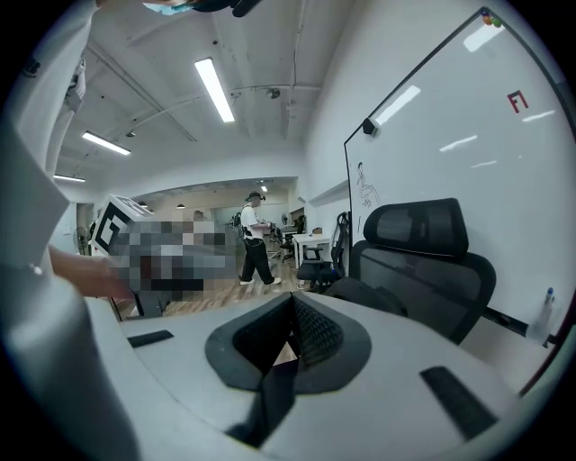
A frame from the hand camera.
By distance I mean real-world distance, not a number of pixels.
What's the as-the-crow-flies distance from the spot at pixel (322, 257) to the spot at pixel (327, 102)?
Answer:
Close to 2.4 m.
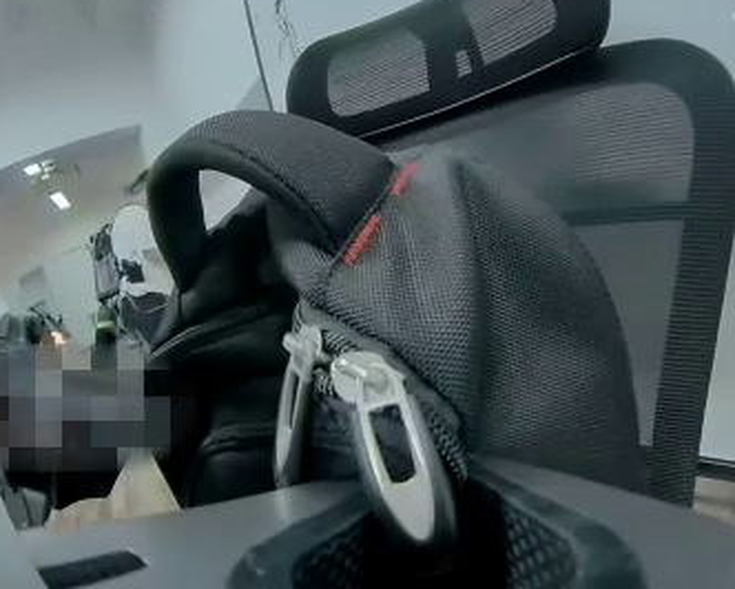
What's the as-the-crow-flies distance from the spot at pixel (713, 308) to the spot at pixel (454, 54)?
Answer:
Close to 0.4 m.
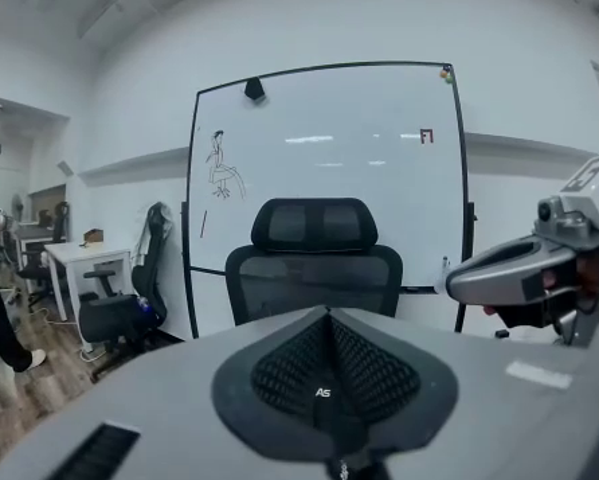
What's the as-the-crow-flies distance from the spot at pixel (380, 371) to the spot at pixel (421, 85)?
Answer:
Close to 0.9 m.
